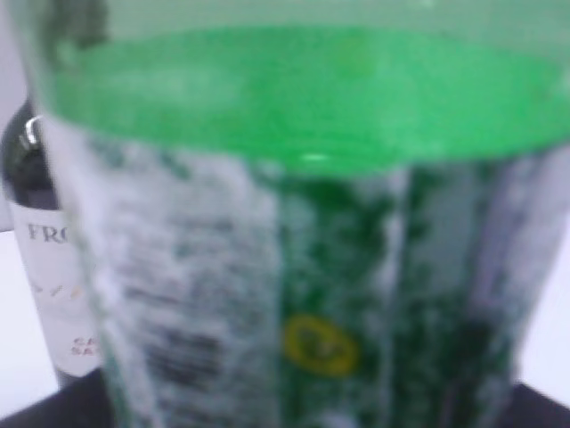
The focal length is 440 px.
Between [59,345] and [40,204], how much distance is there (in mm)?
70

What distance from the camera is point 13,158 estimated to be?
13.8cm

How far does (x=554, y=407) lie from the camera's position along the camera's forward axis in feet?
0.214

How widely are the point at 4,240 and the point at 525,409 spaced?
35.8cm

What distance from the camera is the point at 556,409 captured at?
6.5 centimetres

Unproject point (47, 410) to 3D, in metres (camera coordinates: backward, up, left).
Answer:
(-0.065, -0.031, 0.035)

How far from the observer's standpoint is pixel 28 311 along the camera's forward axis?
0.271m

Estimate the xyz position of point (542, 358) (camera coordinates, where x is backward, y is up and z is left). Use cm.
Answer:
(-28.7, -10.2, -16.6)

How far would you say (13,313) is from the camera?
268 mm

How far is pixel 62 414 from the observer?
6.3cm

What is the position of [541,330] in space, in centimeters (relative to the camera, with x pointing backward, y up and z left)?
(-30.9, -9.0, -17.8)

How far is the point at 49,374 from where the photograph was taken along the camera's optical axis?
0.767 feet

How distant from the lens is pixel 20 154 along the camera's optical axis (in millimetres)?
139

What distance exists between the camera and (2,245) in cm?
32.1
